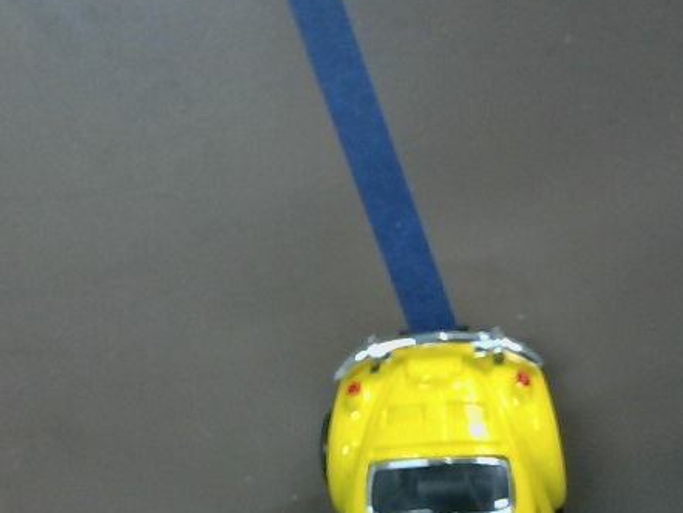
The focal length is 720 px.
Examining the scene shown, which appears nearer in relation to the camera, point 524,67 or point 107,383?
point 524,67

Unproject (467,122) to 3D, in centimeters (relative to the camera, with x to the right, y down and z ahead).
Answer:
(2.5, -2.7, 14.3)

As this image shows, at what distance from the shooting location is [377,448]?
0.425 ft

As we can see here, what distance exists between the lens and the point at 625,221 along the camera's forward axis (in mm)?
140

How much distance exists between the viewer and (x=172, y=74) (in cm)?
15.3

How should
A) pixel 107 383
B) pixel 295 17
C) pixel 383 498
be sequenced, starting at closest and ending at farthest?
1. pixel 383 498
2. pixel 295 17
3. pixel 107 383

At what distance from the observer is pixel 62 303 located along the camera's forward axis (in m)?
0.168

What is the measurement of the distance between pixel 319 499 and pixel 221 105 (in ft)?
0.295

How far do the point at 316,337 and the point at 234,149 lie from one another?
4.3cm

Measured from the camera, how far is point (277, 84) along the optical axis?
0.150 meters

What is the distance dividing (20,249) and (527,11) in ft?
0.393

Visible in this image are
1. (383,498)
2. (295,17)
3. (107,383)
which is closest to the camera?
(383,498)

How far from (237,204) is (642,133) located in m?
0.083

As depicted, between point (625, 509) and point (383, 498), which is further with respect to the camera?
point (625, 509)

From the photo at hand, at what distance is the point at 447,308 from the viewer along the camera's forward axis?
0.494ft

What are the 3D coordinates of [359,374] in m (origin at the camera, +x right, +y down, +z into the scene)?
(0.004, 0.024, 0.145)

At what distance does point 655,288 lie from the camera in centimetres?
14.1

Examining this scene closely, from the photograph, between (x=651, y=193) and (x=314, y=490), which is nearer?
(x=651, y=193)

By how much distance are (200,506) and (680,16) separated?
14.7 cm

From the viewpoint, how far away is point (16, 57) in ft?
0.523

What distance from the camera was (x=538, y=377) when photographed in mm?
139

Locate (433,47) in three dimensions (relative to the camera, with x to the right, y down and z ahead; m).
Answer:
(0.018, -0.041, 0.142)
